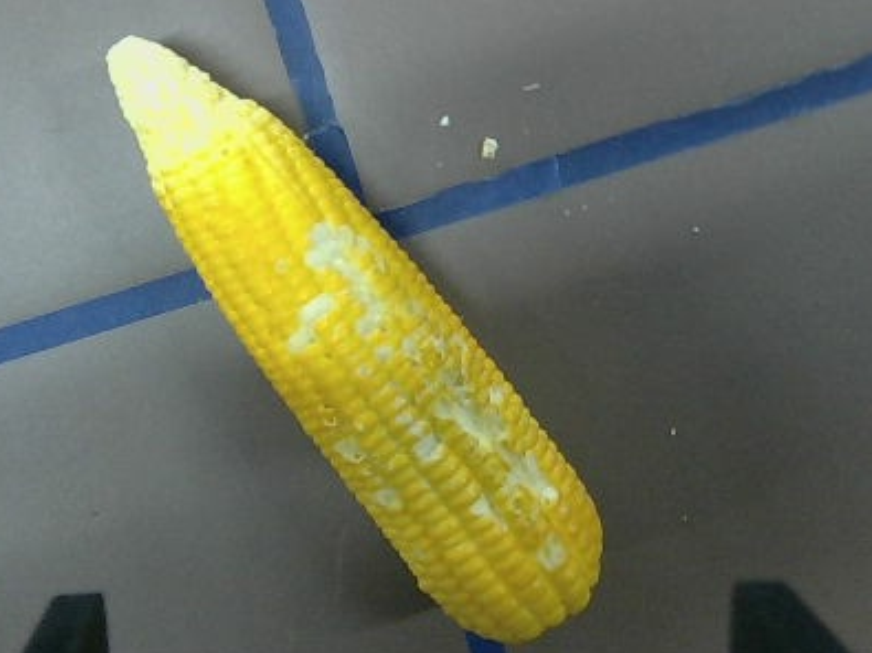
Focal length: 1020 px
how far r the fingers from the corn
Use m. approximately 0.092 metres
